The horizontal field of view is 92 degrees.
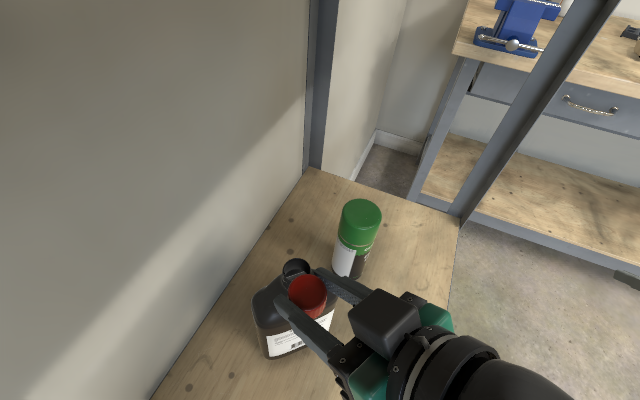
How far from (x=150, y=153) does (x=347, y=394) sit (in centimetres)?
27.2

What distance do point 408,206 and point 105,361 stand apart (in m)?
0.623

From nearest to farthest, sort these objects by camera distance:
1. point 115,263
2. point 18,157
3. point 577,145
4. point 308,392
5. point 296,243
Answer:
1. point 18,157
2. point 115,263
3. point 308,392
4. point 296,243
5. point 577,145

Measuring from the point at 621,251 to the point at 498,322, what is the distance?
0.556m

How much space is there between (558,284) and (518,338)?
37.6 centimetres

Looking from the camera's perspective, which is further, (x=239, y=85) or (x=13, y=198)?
(x=239, y=85)

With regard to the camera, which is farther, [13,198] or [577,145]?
[577,145]

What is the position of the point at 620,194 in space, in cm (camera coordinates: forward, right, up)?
(146.4, 140.6, 2.6)

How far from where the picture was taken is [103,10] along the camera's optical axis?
0.220m

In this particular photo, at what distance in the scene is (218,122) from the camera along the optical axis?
0.392 metres

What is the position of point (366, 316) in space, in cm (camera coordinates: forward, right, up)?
(19.9, 3.0, -7.4)

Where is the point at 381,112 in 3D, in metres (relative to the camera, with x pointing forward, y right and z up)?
(1.829, 0.359, 0.511)

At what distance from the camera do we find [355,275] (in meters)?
0.586

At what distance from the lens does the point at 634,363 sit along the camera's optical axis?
119.8 centimetres

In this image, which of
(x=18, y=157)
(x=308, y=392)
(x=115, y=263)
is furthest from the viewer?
(x=308, y=392)

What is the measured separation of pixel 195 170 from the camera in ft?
1.253

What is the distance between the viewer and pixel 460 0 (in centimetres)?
132.7

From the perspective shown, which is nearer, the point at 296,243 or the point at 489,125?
the point at 296,243

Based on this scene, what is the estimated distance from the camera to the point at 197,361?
1.621 feet

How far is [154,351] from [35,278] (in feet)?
0.811

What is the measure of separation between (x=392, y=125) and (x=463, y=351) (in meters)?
1.808

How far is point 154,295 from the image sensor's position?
15.41 inches

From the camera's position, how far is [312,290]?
30.6 cm
